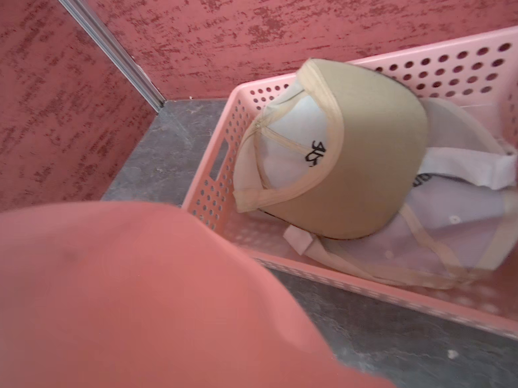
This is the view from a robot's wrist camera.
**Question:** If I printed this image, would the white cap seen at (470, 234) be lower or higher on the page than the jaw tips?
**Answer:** higher

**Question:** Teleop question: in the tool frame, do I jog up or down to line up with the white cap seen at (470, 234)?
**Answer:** down

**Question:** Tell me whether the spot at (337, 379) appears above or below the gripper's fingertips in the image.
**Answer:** below

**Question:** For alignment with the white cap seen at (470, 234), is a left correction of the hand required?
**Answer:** no

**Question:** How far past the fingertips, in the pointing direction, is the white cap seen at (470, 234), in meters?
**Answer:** 0.097

